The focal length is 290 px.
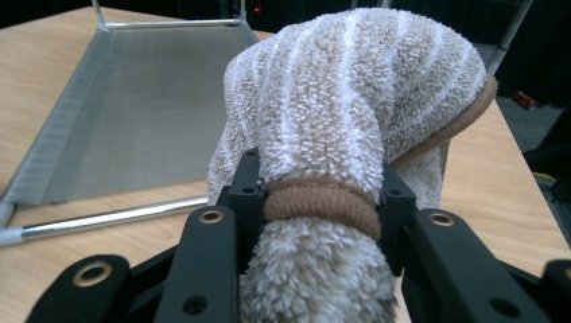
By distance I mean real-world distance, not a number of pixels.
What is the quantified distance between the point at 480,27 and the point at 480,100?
5.675 feet

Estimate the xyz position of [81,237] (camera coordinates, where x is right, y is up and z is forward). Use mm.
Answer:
(-140, -52, 199)

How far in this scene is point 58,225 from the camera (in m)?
0.20

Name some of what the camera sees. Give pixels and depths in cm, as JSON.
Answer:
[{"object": "beige striped terry towel", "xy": [350, 101], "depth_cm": 8.7}]

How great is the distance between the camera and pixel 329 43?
0.10 meters

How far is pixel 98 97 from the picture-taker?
0.34m

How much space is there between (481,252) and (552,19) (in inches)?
80.07

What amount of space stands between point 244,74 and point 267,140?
0.149 ft

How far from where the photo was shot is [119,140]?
282mm

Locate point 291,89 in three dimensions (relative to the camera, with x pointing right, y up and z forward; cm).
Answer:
(0.2, 2.2, 9.0)

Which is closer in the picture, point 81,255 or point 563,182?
point 81,255

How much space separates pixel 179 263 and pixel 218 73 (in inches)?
15.30

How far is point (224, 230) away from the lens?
0.221 ft

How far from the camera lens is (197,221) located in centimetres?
7.1

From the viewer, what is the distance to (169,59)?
1.434 ft

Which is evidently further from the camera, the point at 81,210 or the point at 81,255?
the point at 81,210

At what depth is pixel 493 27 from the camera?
4.574 ft

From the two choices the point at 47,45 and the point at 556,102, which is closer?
the point at 47,45
